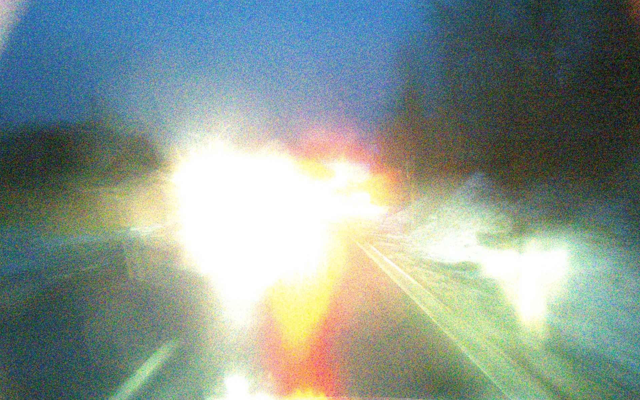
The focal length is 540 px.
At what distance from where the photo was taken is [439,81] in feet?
79.8

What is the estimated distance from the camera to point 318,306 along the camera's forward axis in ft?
25.2

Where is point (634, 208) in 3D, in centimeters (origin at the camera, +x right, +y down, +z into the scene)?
(568, 14, 974)

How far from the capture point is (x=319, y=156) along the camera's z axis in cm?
3994

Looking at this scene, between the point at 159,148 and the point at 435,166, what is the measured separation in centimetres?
2724

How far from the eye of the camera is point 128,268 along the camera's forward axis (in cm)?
2234

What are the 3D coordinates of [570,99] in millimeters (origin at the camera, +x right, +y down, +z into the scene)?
(6792, -2603, 14637)

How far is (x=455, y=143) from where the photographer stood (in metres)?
23.5

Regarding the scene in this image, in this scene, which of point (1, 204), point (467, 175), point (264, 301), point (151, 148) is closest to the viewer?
point (264, 301)

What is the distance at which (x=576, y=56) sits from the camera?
503 inches

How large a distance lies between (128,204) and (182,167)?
45.4ft

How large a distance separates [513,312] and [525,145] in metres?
11.8

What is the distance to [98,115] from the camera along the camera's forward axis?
168ft

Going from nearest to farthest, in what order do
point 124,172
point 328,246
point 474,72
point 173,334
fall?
point 173,334, point 474,72, point 328,246, point 124,172

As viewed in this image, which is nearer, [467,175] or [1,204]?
[1,204]

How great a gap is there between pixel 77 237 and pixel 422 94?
16937 mm

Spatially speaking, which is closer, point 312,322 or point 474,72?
point 312,322

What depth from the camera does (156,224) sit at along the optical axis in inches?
994

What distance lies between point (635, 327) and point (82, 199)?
18.6 metres

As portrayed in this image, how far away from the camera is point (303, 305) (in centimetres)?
761

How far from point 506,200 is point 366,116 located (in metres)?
15.8

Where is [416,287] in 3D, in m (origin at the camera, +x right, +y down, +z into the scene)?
(1.59, 1.37, 8.91)

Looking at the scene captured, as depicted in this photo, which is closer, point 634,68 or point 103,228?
point 634,68
